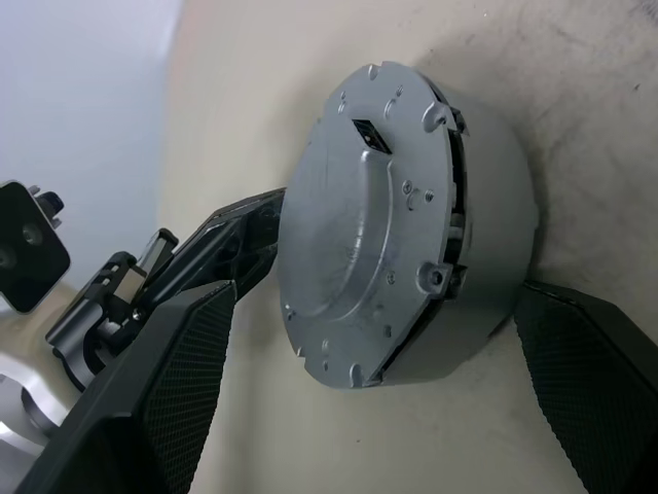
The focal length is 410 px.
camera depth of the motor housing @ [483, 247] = 3 inches
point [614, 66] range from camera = 3 inches
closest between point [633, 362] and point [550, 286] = point [633, 362]
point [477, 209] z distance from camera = 3 inches
